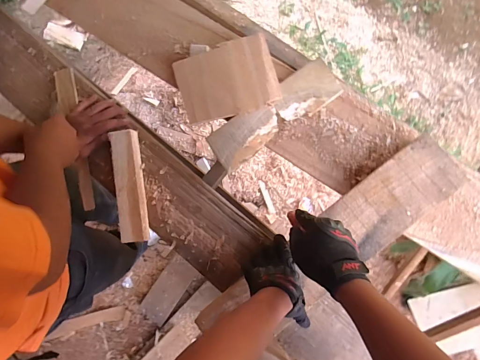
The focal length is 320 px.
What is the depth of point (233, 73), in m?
0.65
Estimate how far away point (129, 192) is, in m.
0.66
